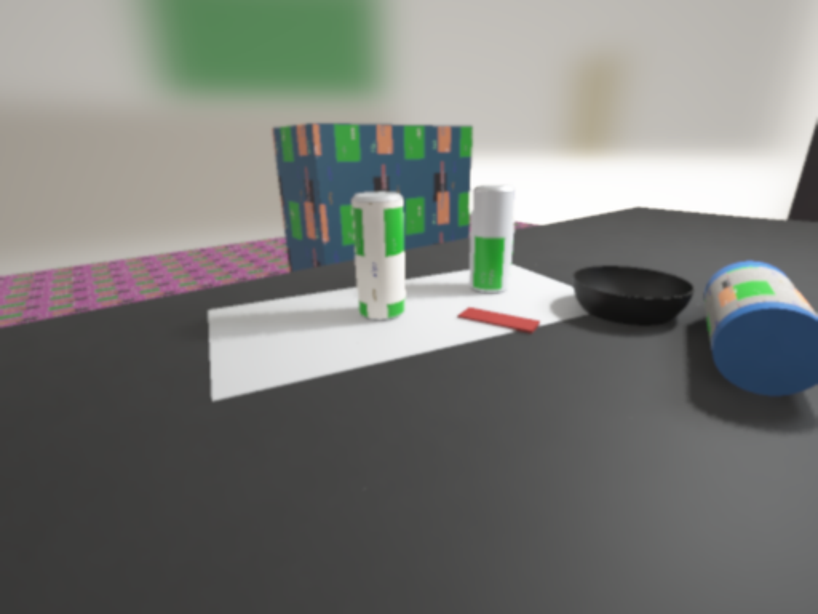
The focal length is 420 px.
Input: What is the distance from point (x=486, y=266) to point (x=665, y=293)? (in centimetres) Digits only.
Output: 21
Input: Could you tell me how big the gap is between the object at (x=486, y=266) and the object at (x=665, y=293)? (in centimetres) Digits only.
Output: 8
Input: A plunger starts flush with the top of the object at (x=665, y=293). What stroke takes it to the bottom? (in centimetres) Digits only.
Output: 3
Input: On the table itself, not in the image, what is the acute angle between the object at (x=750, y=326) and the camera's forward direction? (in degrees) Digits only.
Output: 31
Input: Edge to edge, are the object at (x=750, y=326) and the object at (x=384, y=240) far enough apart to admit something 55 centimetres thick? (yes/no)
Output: No.
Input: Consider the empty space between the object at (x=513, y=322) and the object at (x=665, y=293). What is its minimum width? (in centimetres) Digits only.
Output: 6
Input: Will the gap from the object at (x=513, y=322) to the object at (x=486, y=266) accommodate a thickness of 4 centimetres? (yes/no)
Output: Yes.
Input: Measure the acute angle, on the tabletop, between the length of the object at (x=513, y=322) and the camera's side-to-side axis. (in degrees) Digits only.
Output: 32
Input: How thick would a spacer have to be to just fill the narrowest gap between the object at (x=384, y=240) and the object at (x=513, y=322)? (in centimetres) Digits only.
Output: 6
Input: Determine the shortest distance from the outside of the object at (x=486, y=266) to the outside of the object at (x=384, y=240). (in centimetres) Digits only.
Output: 11
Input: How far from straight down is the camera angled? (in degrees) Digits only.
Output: 69
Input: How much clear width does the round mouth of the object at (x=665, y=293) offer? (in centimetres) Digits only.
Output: 12
